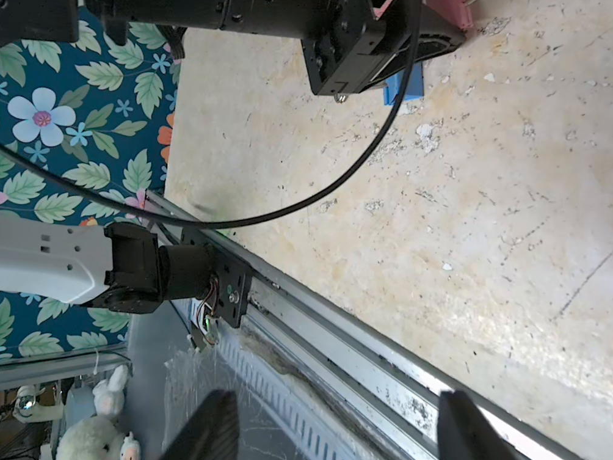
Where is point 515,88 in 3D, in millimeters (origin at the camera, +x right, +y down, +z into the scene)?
(130, -82, 238)

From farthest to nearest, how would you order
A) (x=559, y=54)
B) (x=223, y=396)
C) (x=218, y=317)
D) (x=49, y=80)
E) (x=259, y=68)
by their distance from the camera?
(x=49, y=80) > (x=218, y=317) > (x=259, y=68) > (x=559, y=54) > (x=223, y=396)

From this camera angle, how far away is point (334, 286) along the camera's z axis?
370 millimetres

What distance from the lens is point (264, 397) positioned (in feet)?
1.473

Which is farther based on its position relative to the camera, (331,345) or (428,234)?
(331,345)

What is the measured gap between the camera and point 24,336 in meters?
0.756

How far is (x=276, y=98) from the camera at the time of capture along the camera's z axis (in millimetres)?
448

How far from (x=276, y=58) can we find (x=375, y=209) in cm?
22.3

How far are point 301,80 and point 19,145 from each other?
0.536m

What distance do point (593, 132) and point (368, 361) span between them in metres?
0.220

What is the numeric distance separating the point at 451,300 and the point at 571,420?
0.086m

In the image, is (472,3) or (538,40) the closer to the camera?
(538,40)

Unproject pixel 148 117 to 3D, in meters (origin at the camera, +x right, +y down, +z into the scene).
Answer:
(-0.298, -0.204, 0.781)

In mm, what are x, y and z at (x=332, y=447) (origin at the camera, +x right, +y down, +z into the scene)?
(24, 167, 365)

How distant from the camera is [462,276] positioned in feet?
0.888

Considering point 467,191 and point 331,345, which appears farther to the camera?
point 331,345

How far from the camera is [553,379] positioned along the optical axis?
22.8cm

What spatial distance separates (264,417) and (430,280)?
250 millimetres

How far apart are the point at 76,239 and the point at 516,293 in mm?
393

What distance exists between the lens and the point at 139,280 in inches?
18.59

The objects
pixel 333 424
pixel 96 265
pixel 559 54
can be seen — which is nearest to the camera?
pixel 559 54

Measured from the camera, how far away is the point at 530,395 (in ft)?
0.781

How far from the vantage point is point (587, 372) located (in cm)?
21.4
